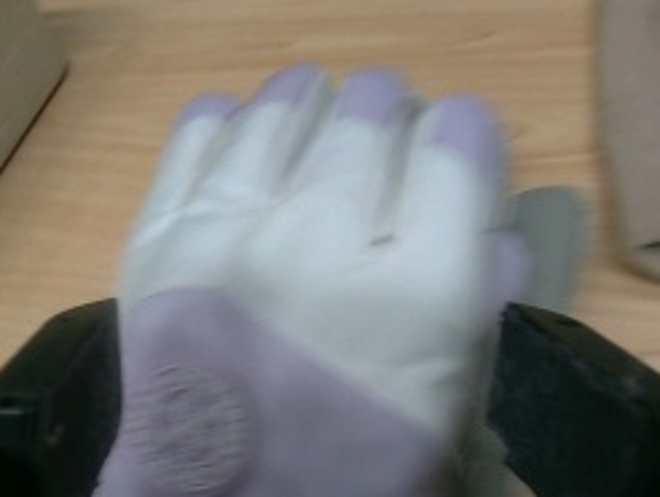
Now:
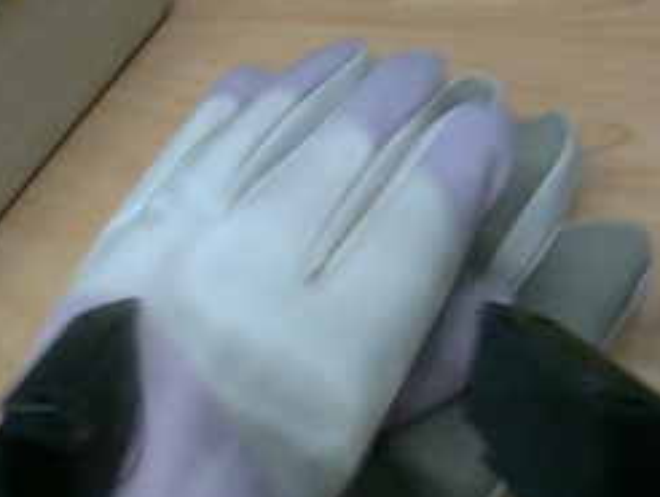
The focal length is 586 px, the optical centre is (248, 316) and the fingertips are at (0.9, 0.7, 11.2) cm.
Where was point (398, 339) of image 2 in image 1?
[469, 279]
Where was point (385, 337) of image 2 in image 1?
[458, 279]
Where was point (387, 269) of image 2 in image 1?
[444, 226]
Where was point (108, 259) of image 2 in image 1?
[165, 259]
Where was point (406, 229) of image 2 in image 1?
[449, 194]
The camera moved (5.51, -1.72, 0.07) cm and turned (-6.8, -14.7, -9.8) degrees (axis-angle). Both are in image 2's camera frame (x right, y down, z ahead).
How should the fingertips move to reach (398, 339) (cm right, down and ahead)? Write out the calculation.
In image 1: (469, 279)
Lens distortion: small
With the camera's turn undone = (469, 279) rotated by (6.8, 14.7, 9.8) degrees = (678, 256)
Shift in x = 678 - 398 = 280 px
Pixels from centre = 678 - 248 = 430 px
Depth = (focal length × move right - pixels from centre × move ahead) / shift = (586 × 5.51 - 430 × 0.07) / 280 = (3228.86 - 30.1) / 280 = 3198.76 / 280 = 11.4 cm
Right of the camera = (x - centre x) × depth / focal length = (398 - 248) × 11.4 / 586 = 2.9 cm
Down from the camera = (y - centre y) × depth / focal length = (339 - 316) × 11.4 / 586 = 0.4 cm
Offset = (right, down, depth) - fingertips = (2.9, 0.4, 11.4) - (0.9, 0.7, 11.2) = (2.0, -0.3, 0.2) cm
Would closing now pinch that exact spot? maybe
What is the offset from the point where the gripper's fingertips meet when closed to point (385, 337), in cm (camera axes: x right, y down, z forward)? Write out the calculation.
In image 1: (458, 279)
Lens distortion: small
With the camera's turn undone = (458, 279) rotated by (6.8, 14.7, 9.8) degrees = (663, 254)
Shift in x = 663 - 385 = 278 px
Pixels from centre = 663 - 248 = 415 px
Depth = (focal length × move right - pixels from centre × move ahead) / shift = (586 × 5.51 - 415 × 0.07) / 278 = (3228.86 - 29.05) / 278 = 3199.81 / 278 = 11.5 cm
Right of the camera = (x - centre x) × depth / focal length = (385 - 248) × 11.5 / 586 = 2.7 cm
Down from the camera = (y - centre y) × depth / focal length = (337 - 316) × 11.5 / 586 = 0.4 cm
Offset = (right, down, depth) - fingertips = (2.7, 0.4, 11.5) - (0.9, 0.7, 11.2) = (1.8, -0.3, 0.3) cm
Would closing now pinch that exact spot? yes
